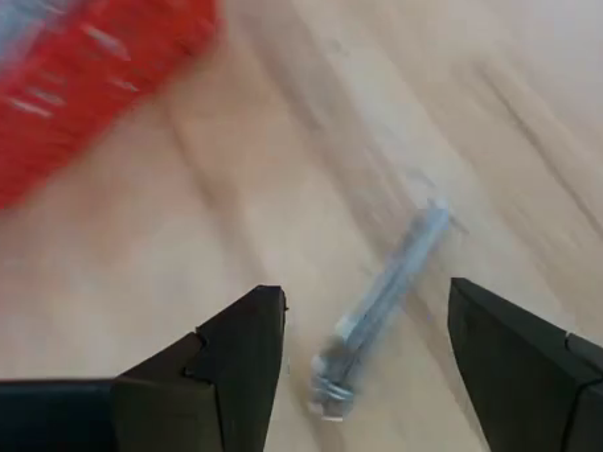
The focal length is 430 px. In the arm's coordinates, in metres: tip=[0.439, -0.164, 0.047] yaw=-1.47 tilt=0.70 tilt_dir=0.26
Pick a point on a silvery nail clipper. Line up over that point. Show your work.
Silvery nail clipper: pixel (381, 300)
Going straight down, the gripper lands at: (370, 312)
Gap right in the image ≈ 0.003 m
Gap up in the image ≈ 0.004 m
Image right, in the arm's axes = (cos(yaw), sin(yaw)) = (cos(-1.47), sin(-1.47)) = (0.101, -0.995)
Image up, in the arm's axes = (-sin(yaw), cos(yaw)) = (0.995, 0.101)
Move = gap right · image right + gap up · image up = 0.003 · (0.101, -0.995) + 0.004 · (0.995, 0.101) = (0.004, -0.003) m
New position = tip + move = (0.439, -0.164) + (0.004, -0.003) = (0.443, -0.167) m
Length of the move = √(0.004² + (-0.003)²) = 0.005 m
Lined up to begin with (within 0.02 m)? 0.005 < 0.02, so yes
